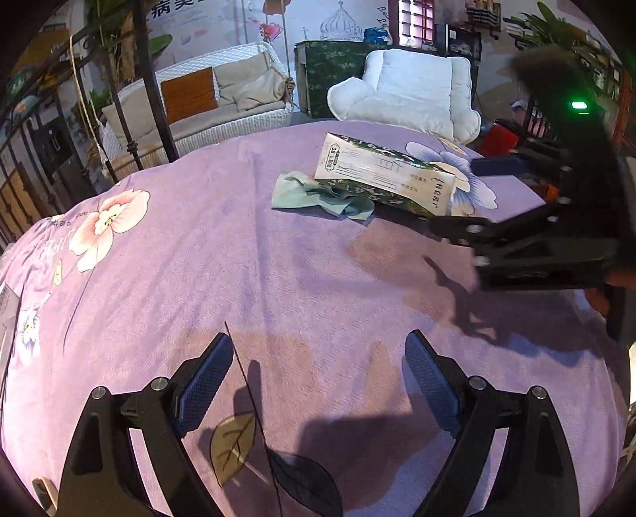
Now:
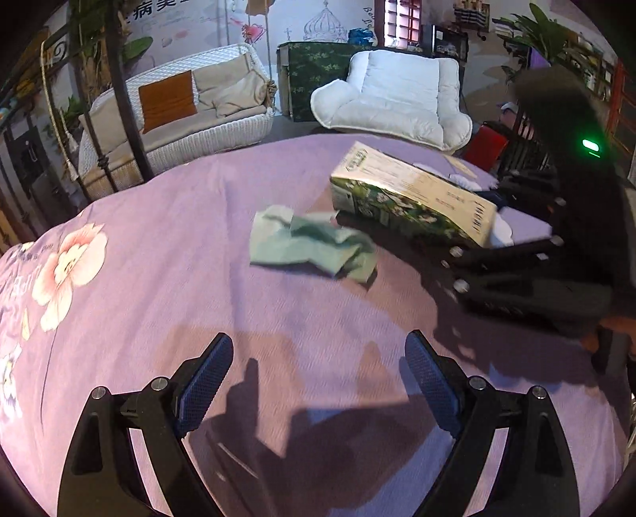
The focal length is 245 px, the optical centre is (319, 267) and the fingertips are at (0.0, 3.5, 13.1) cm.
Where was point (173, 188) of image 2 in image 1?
[206, 159]
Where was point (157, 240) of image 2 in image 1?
[193, 196]
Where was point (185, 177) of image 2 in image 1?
[216, 152]
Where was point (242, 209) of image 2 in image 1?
[267, 174]
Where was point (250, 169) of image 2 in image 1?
[274, 146]
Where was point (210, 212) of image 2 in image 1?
[240, 176]
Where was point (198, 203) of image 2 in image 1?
[229, 170]
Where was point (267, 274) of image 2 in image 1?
[284, 217]
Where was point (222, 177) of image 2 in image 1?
[250, 151]
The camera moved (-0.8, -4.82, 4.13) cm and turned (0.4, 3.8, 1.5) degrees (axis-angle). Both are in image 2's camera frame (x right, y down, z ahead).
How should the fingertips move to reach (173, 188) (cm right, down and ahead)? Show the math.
In image 1: (206, 159)
Lens distortion: too large to triangulate
Depth by eye: about 23.0 cm
Right of the camera: about -16.5 cm
Down from the camera: about -8.9 cm
From the fingertips = (right, down, depth) - fingertips = (-16.5, -8.9, 23.0) - (0.0, 3.5, 13.1) = (-16.5, -12.4, 9.9) cm
Between the fingers? no
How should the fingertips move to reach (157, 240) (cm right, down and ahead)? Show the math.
In image 1: (193, 196)
Lens distortion: too large to triangulate
Depth by eye: about 19.0 cm
Right of the camera: about -15.1 cm
Down from the camera: about -2.5 cm
From the fingertips = (right, down, depth) - fingertips = (-15.1, -2.5, 19.0) - (0.0, 3.5, 13.1) = (-15.1, -6.0, 5.9) cm
Between the fingers? no
